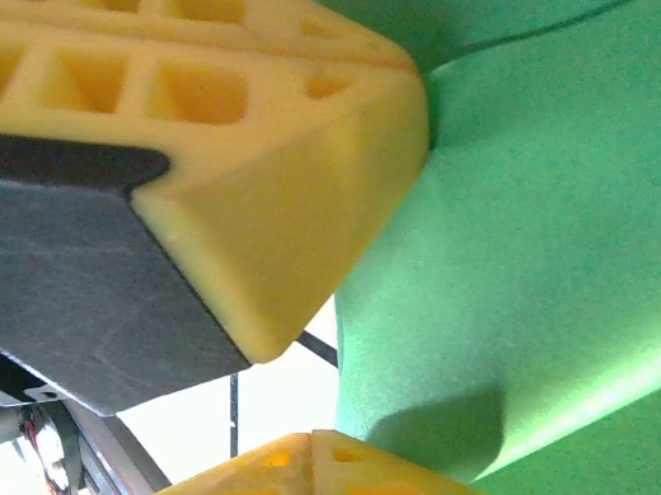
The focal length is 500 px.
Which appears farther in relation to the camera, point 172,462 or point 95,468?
point 95,468

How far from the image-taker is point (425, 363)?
8.3 centimetres

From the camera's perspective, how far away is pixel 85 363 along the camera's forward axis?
64 millimetres

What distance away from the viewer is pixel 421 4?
0.07 m

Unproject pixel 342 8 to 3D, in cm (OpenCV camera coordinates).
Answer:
(0.2, -3.8, 8.1)

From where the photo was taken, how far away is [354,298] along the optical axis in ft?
0.30

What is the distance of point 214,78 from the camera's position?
0.189 ft

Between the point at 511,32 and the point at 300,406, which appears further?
the point at 300,406

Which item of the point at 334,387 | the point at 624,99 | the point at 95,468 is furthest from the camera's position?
the point at 95,468

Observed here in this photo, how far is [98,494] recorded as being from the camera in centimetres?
28.2

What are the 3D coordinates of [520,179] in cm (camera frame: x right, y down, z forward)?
(2.4, -0.9, 6.6)

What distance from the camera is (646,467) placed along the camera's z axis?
6.1 centimetres

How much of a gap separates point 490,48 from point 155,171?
45mm

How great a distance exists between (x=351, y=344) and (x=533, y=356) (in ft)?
0.12

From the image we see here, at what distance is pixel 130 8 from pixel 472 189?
54 millimetres

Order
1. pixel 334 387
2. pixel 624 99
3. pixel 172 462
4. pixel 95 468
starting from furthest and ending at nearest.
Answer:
pixel 95 468, pixel 172 462, pixel 334 387, pixel 624 99

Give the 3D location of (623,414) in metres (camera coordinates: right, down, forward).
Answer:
(0.036, 0.020, 0.062)

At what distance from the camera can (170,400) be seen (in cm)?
16.9

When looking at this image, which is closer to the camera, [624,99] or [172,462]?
[624,99]

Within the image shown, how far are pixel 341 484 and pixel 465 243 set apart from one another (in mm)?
39

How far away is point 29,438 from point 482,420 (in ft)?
1.19

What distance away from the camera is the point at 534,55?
0.06 metres

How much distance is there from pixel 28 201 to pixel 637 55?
2.41 inches
